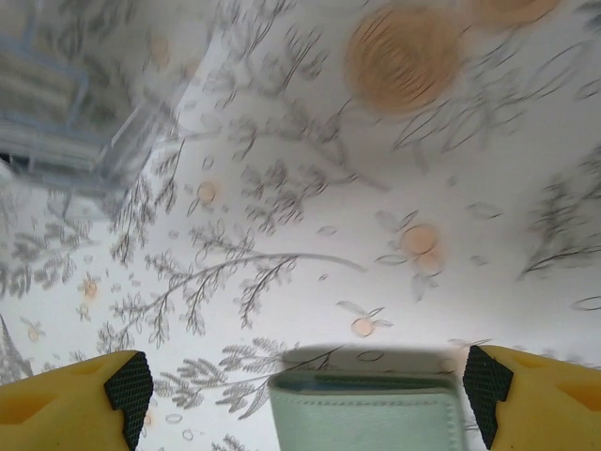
Along the camera's viewing axis, how much farther is the spot at pixel (x=203, y=334) than the card holder near (x=366, y=413)?
0.034m

Along the camera's viewing axis, how much farther is the spot at pixel (x=242, y=116) than the spot at pixel (x=558, y=161)?
0.037m

Can you estimate how far the card holder near (x=366, y=413) is from the spot at pixel (x=297, y=74)?
0.136m

distance from camera to the spot at pixel (x=344, y=195)?
0.144m

In this picture, how far from the camera is the spot at pixel (x=279, y=36)?
0.144m

Give the depth of the spot at pixel (x=413, y=434) relative to the camera.
0.142m

